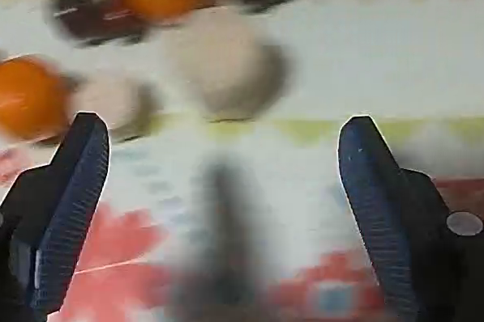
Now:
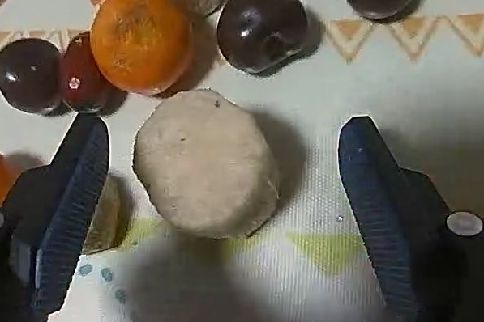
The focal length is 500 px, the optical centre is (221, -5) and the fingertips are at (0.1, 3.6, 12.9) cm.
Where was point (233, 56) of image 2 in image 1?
[233, 1]
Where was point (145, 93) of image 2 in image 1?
[167, 28]
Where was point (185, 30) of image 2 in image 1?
out of view
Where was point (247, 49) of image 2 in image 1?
out of view
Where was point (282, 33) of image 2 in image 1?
out of view
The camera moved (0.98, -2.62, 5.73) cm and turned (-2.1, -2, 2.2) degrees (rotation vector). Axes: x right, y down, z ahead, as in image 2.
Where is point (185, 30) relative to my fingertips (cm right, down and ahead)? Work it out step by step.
In image 1: out of view, so can't triangulate
Estimated depth ≈ 15.2 cm
Right of the camera = (x − centre x) × depth / focal length = (185 − 221) × 15.2 / 500 = -1.1 cm
Down from the camera = (y − centre y) × depth / focal length = (30 − (-5)) × 15.2 / 500 = 1.1 cm
From the fingertips = (right, down, depth) − fingertips = (-1.1, 1.1, 15.2) − (0.1, 3.6, 12.9) = (-1.2, -2.5, 2.3) cm
If I closed now, would that point be between the fingertips? no
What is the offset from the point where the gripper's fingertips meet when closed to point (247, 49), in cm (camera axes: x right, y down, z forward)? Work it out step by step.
In image 1: out of view, so can't triangulate
Estimated depth ≈ 14.9 cm
Right of the camera = (x − centre x) × depth / focal length = (247 − 221) × 14.9 / 500 = 0.8 cm
Down from the camera = (y − centre y) × depth / focal length = (49 − (-5)) × 14.9 / 500 = 1.6 cm
From the fingertips = (right, down, depth) − fingertips = (0.8, 1.6, 14.9) − (0.1, 3.6, 12.9) = (0.7, -2.0, 2.0) cm
If I closed now, would that point be between the fingertips? no
